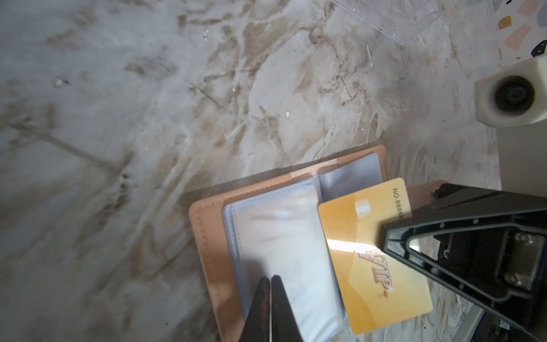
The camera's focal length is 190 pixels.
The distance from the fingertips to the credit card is 6.4 cm.
